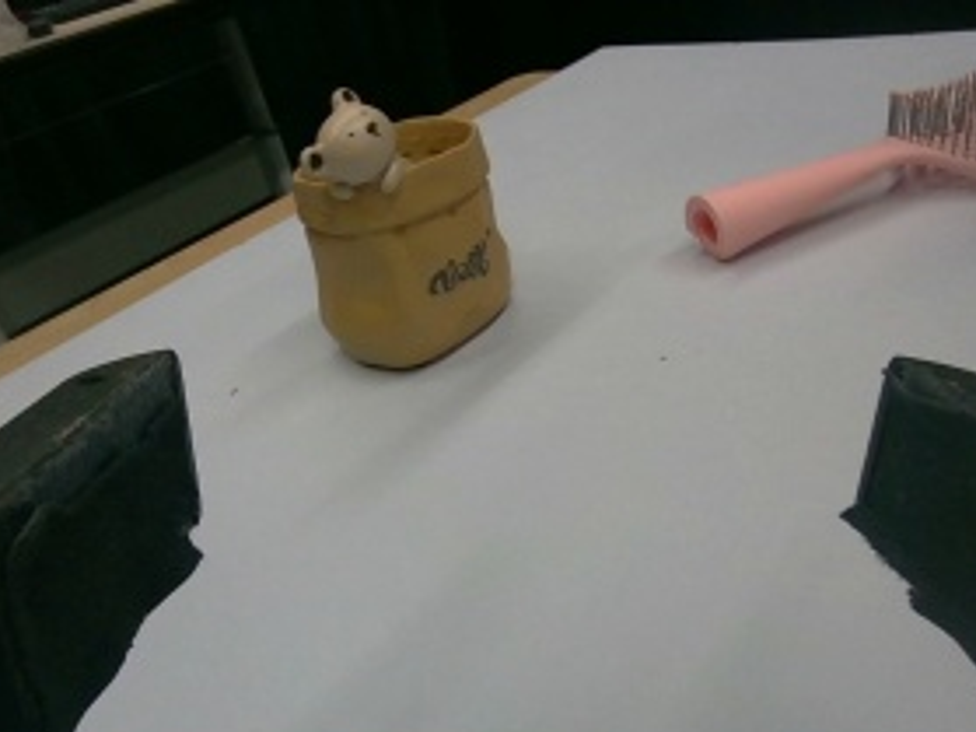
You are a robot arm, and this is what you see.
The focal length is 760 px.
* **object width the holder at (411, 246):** 7.3 cm
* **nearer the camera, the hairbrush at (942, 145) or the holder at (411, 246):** the holder
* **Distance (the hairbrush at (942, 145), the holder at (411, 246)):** 24.5 cm
